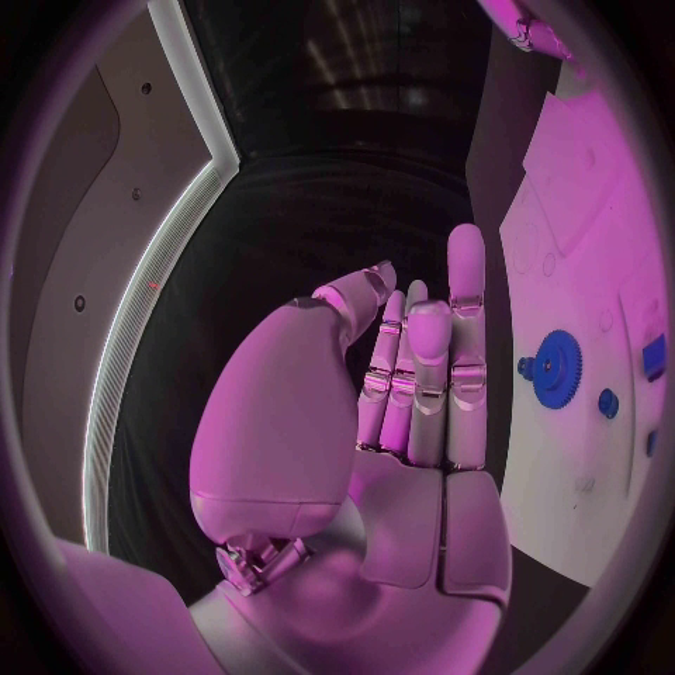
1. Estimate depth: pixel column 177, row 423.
Approx. 59.0 centimeters
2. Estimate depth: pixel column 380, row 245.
Approx. 63.2 centimeters
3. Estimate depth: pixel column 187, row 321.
Approx. 72.7 centimeters
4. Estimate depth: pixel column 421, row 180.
Approx. 72.1 centimeters
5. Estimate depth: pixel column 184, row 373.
Approx. 64.9 centimeters
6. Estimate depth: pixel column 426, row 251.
Approx. 59.3 centimeters
